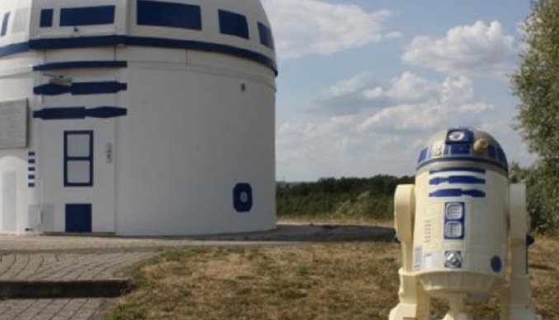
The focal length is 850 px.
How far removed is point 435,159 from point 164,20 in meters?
13.0

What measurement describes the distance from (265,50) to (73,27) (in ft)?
14.7

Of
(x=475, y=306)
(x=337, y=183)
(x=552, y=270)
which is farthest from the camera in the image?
(x=337, y=183)

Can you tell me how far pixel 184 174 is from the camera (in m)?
18.0

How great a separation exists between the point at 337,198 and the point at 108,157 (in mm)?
16107

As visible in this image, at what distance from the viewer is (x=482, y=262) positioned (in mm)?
5355

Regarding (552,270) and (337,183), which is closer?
(552,270)

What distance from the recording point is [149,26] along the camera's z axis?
17570mm

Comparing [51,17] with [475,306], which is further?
[51,17]

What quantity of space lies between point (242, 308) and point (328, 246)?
4.58m

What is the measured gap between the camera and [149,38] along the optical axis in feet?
57.6

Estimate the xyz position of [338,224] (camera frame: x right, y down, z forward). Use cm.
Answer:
(155, 169, 2262)

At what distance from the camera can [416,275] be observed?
562 centimetres

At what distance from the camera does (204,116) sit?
59.8 ft

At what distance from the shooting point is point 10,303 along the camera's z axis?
9.62m

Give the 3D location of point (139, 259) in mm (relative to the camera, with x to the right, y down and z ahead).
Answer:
(-1918, 1360, 11742)

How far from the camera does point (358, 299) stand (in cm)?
938

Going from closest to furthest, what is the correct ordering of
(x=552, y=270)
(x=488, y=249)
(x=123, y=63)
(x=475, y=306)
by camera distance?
(x=488, y=249) → (x=475, y=306) → (x=552, y=270) → (x=123, y=63)

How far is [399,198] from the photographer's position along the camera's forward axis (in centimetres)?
572

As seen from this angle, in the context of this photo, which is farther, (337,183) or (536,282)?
(337,183)

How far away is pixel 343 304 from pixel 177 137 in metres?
9.41

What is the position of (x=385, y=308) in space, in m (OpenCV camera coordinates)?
(1.11, 1.56, 9.07)

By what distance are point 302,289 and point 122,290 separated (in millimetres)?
2064
